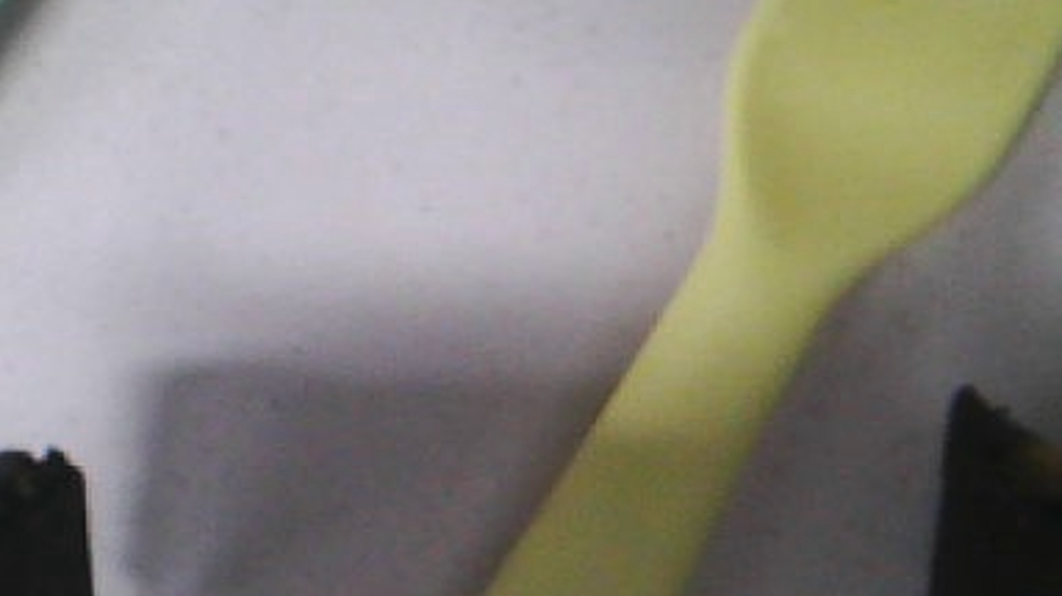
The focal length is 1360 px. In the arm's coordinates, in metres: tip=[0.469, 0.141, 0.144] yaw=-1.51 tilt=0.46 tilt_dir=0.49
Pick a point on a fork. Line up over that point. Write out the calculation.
Fork: pixel (902, 45)
Spot straight below the gripper: (530, 521)
Gap right in the picture ≈ 0.035 m
Gap up in the picture ≈ 0.042 m
Picture right, in the arm's axes = (cos(yaw), sin(yaw)) = (cos(-1.51), sin(-1.51)) = (0.061, -0.998)
Picture up, in the arm's axes = (-sin(yaw), cos(yaw)) = (0.998, 0.061)
Move = gap right × picture right + gap up × picture up = 0.035 × (0.061, -0.998) + 0.042 × (0.998, 0.061) = (0.044, -0.032) m
Goal = tip + move = (0.469, 0.141) + (0.044, -0.032) = (0.513, 0.109) m
Length of the move = √(0.044² + (-0.032)²) = 0.054 m
Lined up to begin with (within 0.02 m)? 0.054 ≥ 0.02, so no
